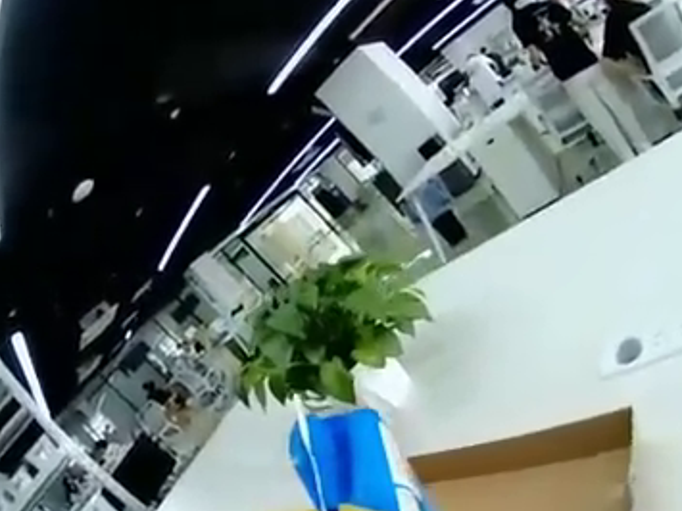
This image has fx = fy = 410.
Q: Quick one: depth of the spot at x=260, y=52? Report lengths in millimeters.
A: Its depth is about 3572 mm.
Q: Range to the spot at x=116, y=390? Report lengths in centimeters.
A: About 554.8 cm from the camera.
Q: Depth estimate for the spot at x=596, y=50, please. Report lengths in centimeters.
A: It's about 199.3 cm away.
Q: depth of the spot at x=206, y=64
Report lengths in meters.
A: Around 3.071 m.
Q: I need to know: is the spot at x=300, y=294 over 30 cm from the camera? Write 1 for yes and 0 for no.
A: 1
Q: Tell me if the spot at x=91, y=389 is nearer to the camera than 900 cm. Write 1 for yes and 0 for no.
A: 1
